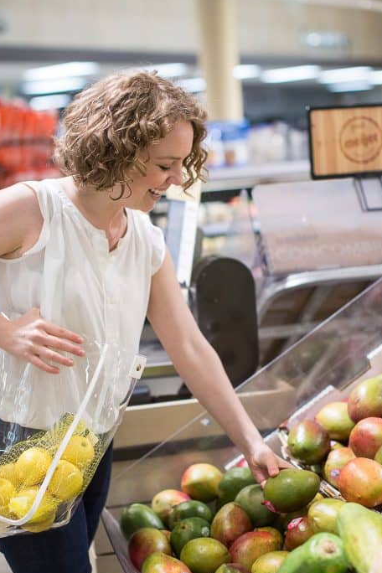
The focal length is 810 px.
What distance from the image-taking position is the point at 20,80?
540 inches

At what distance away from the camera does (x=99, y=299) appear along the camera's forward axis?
1636 mm

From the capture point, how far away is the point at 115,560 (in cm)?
216

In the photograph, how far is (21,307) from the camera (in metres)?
1.59

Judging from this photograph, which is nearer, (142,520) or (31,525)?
(31,525)

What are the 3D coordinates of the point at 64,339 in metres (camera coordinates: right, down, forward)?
(-0.23, 0.10, 1.48)

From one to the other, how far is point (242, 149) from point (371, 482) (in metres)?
6.18

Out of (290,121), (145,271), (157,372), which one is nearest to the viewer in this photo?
(145,271)

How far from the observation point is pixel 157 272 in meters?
1.83

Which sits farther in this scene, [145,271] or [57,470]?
[145,271]

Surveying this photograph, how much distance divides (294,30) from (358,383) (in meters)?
10.7

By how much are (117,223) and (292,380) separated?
761 mm

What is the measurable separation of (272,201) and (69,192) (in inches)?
50.7

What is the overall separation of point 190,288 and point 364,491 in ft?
4.01

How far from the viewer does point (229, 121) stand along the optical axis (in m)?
7.98

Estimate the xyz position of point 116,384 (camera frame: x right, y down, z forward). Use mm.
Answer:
(-141, 187, 1539)

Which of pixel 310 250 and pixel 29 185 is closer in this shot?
pixel 29 185

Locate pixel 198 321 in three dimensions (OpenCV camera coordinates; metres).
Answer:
(0.03, 0.11, 2.62)

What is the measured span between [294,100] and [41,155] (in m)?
9.68

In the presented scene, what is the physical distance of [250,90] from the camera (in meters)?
15.4

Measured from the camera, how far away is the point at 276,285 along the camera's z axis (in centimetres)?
283

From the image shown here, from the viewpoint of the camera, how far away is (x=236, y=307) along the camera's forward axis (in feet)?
8.68

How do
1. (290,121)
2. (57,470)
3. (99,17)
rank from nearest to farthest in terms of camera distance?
(57,470)
(99,17)
(290,121)
